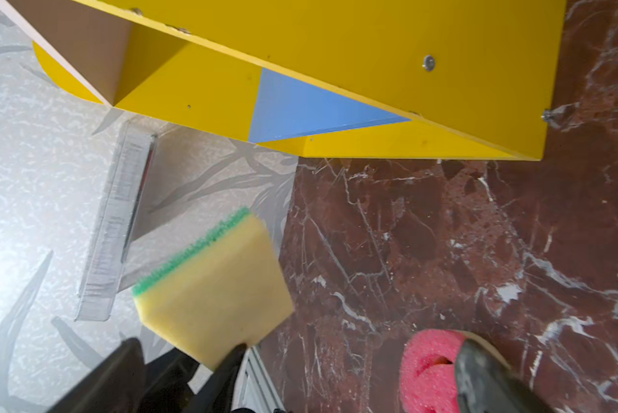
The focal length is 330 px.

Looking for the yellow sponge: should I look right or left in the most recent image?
Left
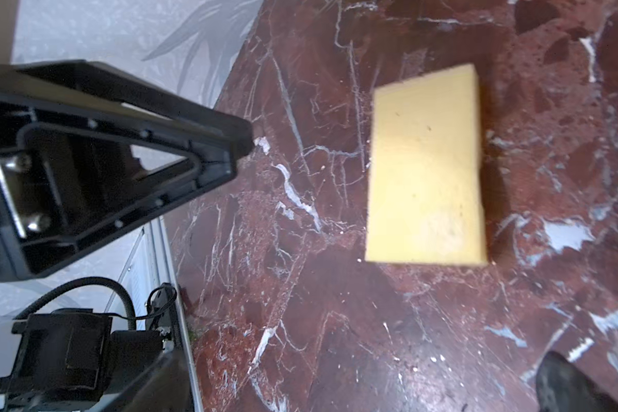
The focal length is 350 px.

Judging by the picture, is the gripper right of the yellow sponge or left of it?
Left
